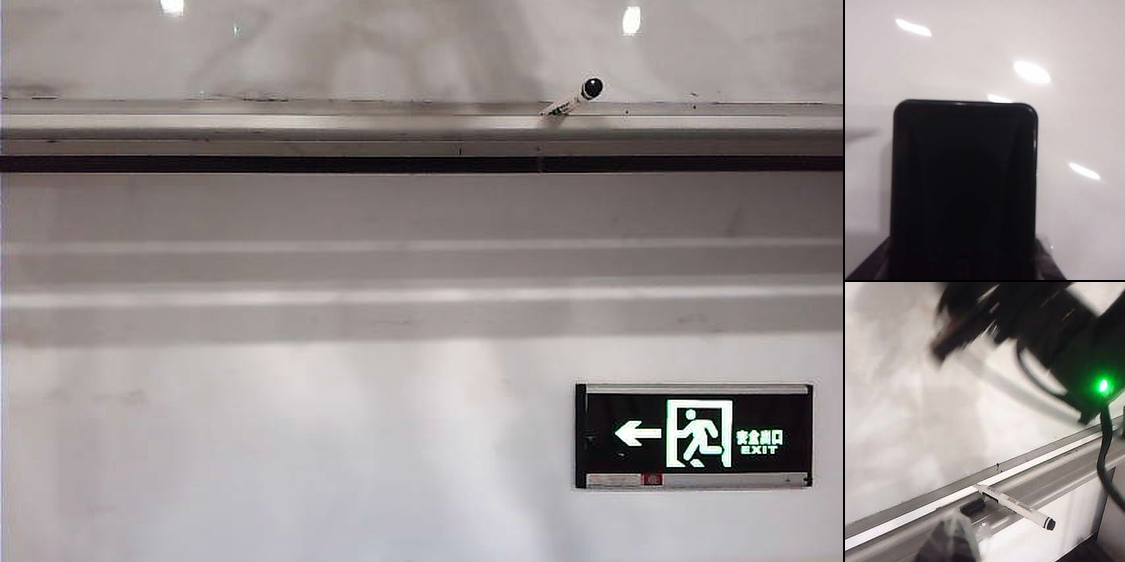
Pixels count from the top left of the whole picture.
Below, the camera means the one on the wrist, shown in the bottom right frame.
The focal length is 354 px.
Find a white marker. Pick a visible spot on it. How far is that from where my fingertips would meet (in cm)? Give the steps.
Where the fingertips would meet: pixel (946, 532), depth ≈ 9.5 cm
White marker: pixel (1014, 503), depth ≈ 47.7 cm
Forward = object depth - fingertip depth = 47.7 - 9.5 = 38.2 cm
Right of the fingertips ≈ 5.4 cm
Down from the fingertips ≈ 11.4 cm
Straight-line distance = √(forward² + right² + down²) = √(38.2² + 5.4² + 11.4²) = 40.2 cm
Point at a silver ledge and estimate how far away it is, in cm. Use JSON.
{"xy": [919, 503], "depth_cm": 45.6}
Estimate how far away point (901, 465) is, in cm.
42.2
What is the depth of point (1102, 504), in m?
1.63
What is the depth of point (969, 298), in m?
0.27
